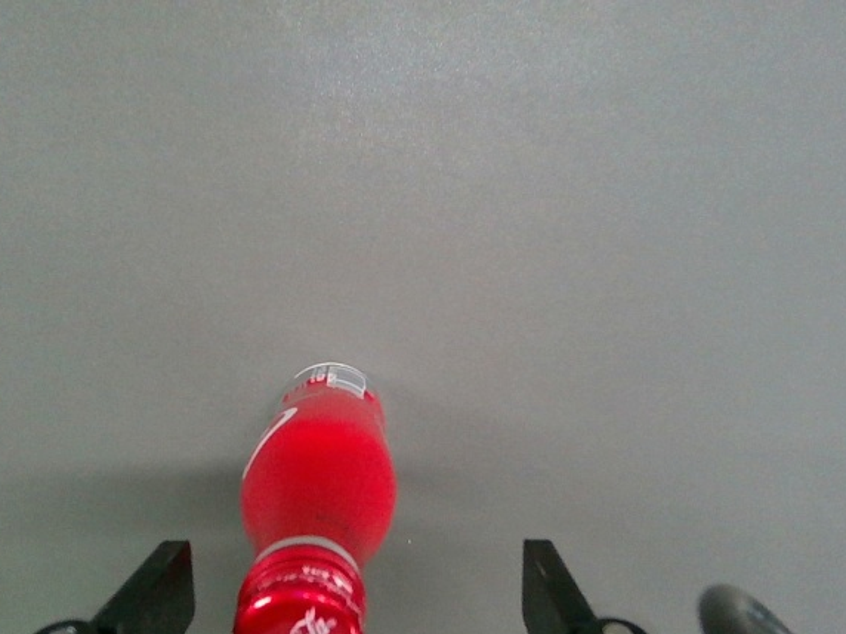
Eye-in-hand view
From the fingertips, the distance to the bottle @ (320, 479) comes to 0.9 in.
